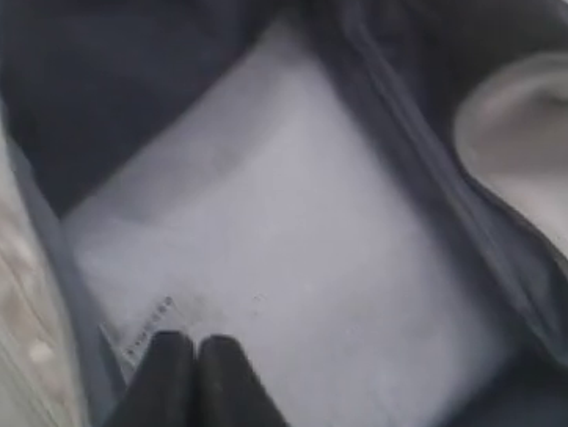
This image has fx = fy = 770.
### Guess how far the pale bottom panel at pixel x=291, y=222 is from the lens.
The distance between the lens and the pale bottom panel at pixel x=291, y=222 is 0.38 metres.

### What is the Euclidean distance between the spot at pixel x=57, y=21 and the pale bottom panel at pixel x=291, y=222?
The distance from the spot at pixel x=57, y=21 to the pale bottom panel at pixel x=291, y=222 is 0.15 metres.

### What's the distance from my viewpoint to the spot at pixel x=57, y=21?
Seen from the camera, the spot at pixel x=57, y=21 lies at a depth of 0.28 metres.

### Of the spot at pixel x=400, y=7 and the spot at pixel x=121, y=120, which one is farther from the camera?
Ranking the spot at pixel x=121, y=120 and the spot at pixel x=400, y=7 by depth, the farther comes out as the spot at pixel x=400, y=7.

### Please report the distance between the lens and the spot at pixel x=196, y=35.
Measured from the camera, the spot at pixel x=196, y=35 is 0.32 metres away.

